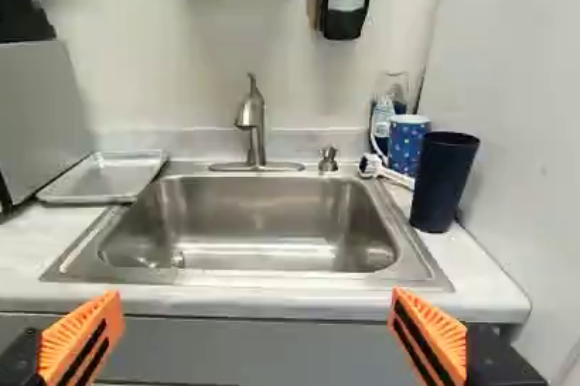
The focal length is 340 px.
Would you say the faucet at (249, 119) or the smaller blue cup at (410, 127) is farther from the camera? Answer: the smaller blue cup
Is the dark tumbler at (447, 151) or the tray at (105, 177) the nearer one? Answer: the dark tumbler
